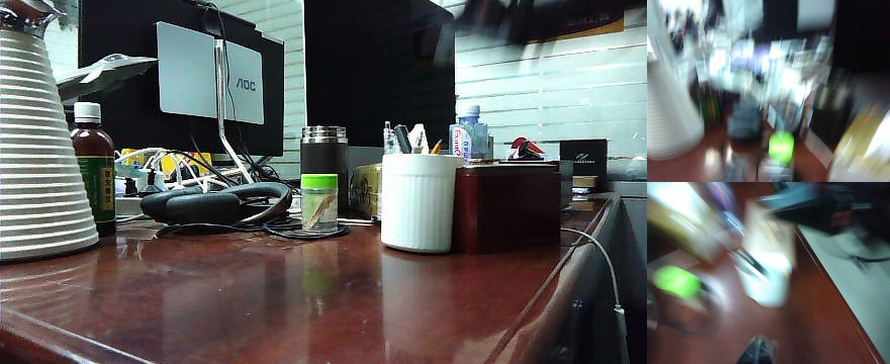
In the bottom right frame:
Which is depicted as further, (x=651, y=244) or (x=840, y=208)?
(x=651, y=244)

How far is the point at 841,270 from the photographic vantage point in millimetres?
1374

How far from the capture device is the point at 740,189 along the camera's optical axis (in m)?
0.680

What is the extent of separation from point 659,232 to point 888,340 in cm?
125.5

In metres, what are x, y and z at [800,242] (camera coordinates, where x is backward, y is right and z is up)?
(-0.540, 0.091, 0.087)

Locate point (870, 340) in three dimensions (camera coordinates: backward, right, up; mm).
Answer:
(-386, 211, -139)

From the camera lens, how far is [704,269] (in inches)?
19.94

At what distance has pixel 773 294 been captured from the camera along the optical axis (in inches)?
15.12

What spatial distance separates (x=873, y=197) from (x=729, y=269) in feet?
1.212

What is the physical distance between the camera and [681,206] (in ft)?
1.525

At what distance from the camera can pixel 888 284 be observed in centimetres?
127.9

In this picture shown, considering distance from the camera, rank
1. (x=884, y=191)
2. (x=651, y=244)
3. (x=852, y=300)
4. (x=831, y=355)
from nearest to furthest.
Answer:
(x=884, y=191) → (x=831, y=355) → (x=651, y=244) → (x=852, y=300)

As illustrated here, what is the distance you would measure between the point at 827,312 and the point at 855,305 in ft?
3.032

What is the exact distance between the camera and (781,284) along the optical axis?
0.358 meters

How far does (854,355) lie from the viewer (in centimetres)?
37.2

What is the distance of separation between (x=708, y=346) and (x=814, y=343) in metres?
0.221

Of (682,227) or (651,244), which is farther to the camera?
(651,244)

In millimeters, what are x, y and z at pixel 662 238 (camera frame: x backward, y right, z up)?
(-537, -296, 97)

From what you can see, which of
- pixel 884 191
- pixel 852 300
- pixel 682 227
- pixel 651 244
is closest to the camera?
pixel 884 191

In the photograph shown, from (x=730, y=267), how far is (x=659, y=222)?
0.202 metres

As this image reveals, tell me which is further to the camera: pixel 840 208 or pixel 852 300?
pixel 852 300

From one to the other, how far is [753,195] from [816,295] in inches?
16.53

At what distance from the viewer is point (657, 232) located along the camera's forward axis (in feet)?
1.711
